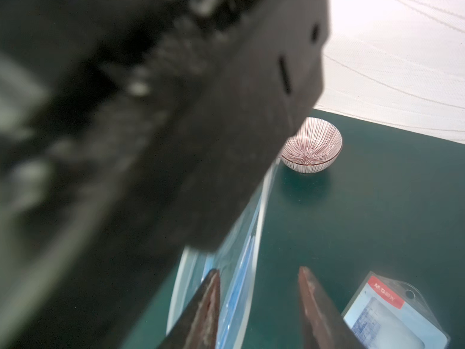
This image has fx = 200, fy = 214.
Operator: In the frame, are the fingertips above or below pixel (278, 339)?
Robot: above
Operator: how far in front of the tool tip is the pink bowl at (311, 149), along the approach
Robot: 0.300 m
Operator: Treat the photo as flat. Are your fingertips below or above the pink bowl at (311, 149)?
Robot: below
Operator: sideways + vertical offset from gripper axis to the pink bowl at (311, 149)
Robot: right 0.104 m, then down 0.061 m
